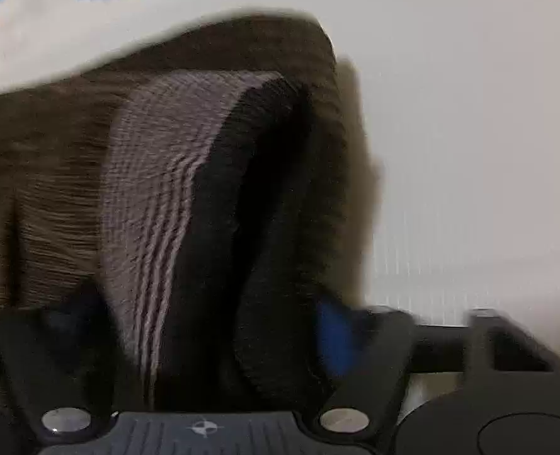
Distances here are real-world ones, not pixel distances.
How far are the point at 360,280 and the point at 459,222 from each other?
4.3 centimetres

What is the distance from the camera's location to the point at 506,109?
0.172 metres

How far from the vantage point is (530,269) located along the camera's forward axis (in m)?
0.157

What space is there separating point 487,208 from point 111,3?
0.261 metres

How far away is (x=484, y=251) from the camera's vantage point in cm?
16.4

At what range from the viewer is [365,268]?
177mm

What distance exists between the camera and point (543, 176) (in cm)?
16.2

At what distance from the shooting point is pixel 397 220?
17.8cm

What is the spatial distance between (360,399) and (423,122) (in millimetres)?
141

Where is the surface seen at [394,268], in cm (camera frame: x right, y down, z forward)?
(4.3, 1.6, 17.3)

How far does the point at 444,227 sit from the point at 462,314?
3.3 cm

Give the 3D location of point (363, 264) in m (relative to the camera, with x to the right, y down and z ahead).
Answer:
(0.032, 0.014, 0.178)

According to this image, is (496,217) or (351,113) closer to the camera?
(496,217)

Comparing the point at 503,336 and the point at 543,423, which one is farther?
the point at 503,336

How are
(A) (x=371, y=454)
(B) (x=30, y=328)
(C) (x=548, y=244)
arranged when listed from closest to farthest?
(A) (x=371, y=454)
(B) (x=30, y=328)
(C) (x=548, y=244)

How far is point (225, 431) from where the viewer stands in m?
0.059

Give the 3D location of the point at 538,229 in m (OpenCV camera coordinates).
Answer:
(0.097, 0.003, 0.158)

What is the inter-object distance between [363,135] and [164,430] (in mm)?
156

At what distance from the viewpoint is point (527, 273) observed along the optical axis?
0.156 meters

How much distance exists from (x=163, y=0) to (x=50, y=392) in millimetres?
256

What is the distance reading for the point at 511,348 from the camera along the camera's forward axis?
3.30 inches

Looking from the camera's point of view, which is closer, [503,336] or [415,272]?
[503,336]

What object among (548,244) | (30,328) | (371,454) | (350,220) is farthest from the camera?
(350,220)
